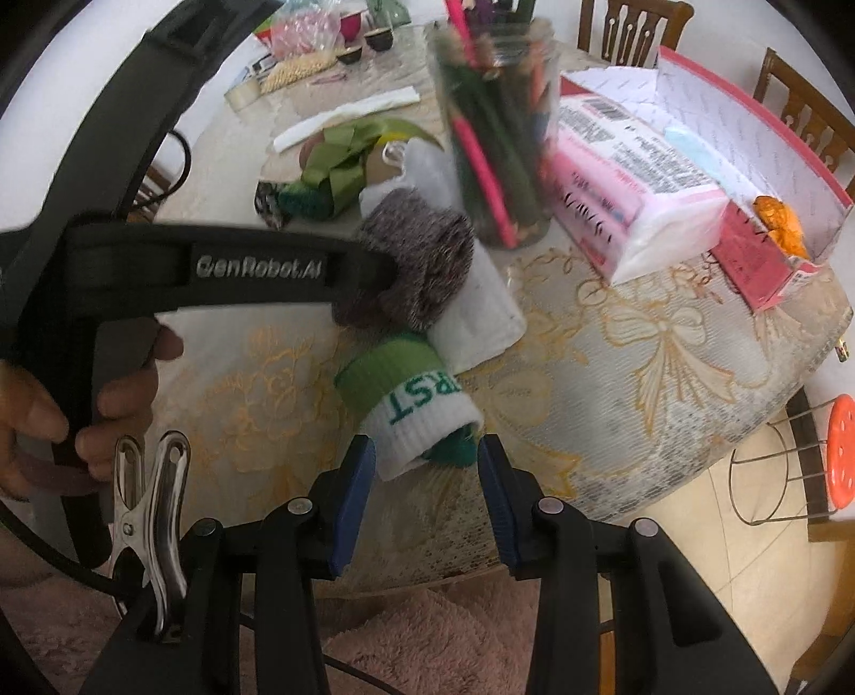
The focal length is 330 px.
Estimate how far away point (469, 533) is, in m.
0.14
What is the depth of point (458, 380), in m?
0.17
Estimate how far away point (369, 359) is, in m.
0.13
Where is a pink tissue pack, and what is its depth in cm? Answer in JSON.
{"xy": [636, 206], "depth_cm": 12.3}
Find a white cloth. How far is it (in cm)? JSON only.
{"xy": [482, 322], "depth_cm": 15.7}
